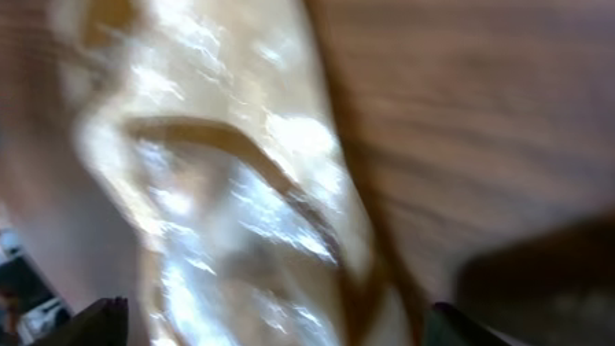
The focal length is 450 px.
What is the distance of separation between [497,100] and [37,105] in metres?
0.271

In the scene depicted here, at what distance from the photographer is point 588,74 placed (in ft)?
0.210

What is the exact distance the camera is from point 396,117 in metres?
0.089

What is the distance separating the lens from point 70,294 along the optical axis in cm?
45.4

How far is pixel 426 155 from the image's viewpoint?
0.088m

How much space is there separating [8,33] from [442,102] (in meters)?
0.262

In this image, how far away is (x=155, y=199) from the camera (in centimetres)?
13.5

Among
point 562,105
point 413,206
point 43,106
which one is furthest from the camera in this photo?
point 43,106

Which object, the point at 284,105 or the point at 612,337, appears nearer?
the point at 612,337

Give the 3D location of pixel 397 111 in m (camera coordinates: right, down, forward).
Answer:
(0.017, -0.012, 0.088)

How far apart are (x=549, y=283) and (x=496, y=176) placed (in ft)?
0.070

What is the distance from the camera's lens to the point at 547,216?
0.077 metres

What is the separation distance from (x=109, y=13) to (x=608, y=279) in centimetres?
15.5

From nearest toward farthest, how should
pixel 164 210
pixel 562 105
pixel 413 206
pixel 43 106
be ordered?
pixel 562 105, pixel 413 206, pixel 164 210, pixel 43 106

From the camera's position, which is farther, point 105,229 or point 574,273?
point 105,229

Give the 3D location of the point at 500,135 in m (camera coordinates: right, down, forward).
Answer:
(0.032, -0.006, 0.076)

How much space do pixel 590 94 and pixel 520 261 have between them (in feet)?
0.109

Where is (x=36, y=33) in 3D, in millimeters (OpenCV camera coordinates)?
(-135, -69, 210)

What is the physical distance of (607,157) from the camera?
6.7cm

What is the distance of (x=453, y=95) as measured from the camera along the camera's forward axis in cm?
7.9

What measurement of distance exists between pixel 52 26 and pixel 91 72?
3.6 cm

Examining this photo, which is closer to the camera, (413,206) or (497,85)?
(497,85)

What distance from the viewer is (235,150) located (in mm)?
109
